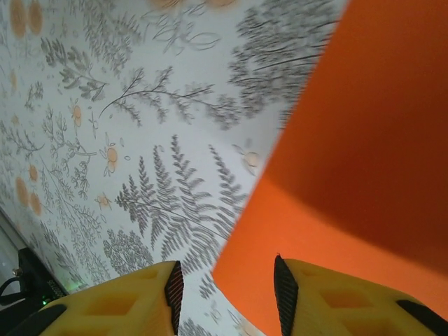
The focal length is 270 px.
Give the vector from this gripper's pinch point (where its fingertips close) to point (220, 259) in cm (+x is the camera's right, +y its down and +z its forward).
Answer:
(-0.5, 1.9, 6.9)

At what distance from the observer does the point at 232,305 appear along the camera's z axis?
164 millimetres

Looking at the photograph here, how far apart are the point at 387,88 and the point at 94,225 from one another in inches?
9.69

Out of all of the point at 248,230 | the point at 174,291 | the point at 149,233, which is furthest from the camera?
the point at 149,233

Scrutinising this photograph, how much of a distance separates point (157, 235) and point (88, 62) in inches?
5.66

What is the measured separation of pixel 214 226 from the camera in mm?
162

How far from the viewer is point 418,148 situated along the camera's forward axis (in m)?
0.096

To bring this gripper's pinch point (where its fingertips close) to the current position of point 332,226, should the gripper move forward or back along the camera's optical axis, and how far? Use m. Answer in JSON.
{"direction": "forward", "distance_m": 0.026}

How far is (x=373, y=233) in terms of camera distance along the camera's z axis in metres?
0.109

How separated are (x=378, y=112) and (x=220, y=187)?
0.086 m

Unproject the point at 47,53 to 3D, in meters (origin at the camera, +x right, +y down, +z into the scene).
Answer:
(-0.164, -0.105, 0.248)

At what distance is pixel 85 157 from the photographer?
0.778 feet

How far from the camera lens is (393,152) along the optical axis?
10.1cm

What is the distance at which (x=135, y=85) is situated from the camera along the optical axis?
0.182m

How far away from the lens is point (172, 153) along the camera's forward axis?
17.3cm

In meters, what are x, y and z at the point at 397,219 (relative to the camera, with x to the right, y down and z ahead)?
(0.066, 0.020, 0.104)

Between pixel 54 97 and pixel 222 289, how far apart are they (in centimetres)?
22.8

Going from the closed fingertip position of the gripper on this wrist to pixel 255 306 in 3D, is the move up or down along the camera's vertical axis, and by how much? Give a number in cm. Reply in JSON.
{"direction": "down", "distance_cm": 4.1}

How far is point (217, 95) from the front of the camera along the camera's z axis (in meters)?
0.145

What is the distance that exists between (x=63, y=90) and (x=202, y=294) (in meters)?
0.209

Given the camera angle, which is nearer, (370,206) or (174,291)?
(174,291)

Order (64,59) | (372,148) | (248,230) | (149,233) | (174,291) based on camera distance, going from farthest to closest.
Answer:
(64,59) → (149,233) → (248,230) → (372,148) → (174,291)

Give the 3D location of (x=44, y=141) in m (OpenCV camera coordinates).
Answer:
(-0.189, -0.027, 0.282)

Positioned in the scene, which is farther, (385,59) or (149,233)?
(149,233)

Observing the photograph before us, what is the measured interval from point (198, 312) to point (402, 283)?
5.03 inches

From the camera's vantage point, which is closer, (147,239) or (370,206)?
(370,206)

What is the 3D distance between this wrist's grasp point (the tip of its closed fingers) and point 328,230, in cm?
5.2
